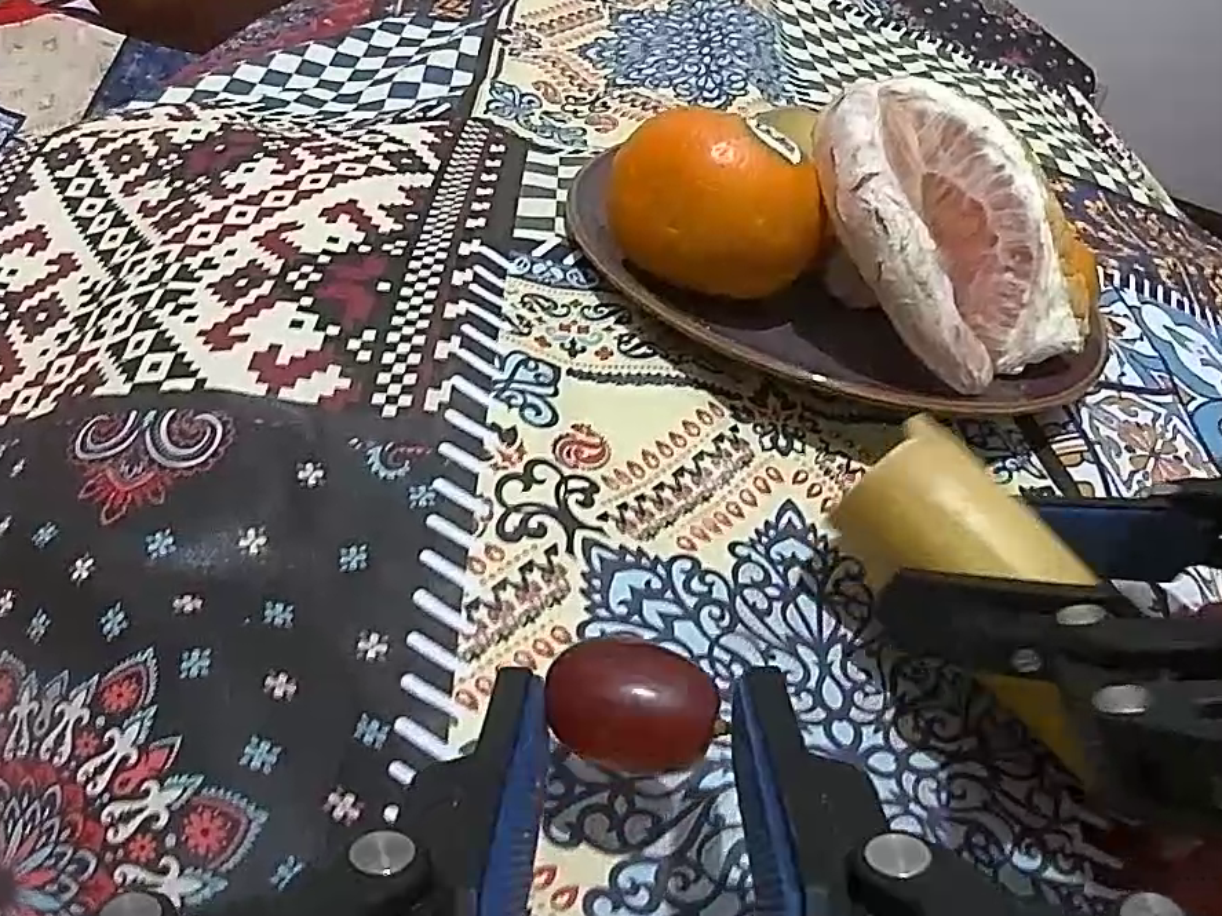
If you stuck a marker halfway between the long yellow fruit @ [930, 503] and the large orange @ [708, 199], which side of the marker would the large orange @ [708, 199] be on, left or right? left
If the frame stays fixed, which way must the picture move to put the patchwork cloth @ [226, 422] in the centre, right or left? right
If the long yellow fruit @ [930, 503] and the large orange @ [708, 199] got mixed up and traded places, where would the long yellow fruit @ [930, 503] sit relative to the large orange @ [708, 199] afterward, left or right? left
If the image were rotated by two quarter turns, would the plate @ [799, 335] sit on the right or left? left
